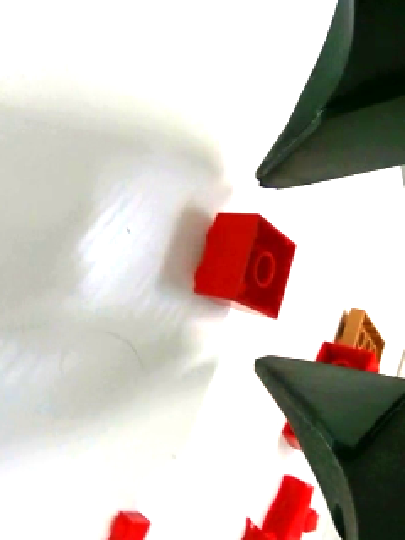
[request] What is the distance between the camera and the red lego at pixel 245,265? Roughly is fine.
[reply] 0.13 m
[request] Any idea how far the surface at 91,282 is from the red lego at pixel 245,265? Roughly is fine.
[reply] 0.05 m
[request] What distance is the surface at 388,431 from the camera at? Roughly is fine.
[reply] 0.08 m
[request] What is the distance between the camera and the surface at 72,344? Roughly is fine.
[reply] 0.11 m
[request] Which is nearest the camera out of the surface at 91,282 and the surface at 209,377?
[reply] The surface at 91,282
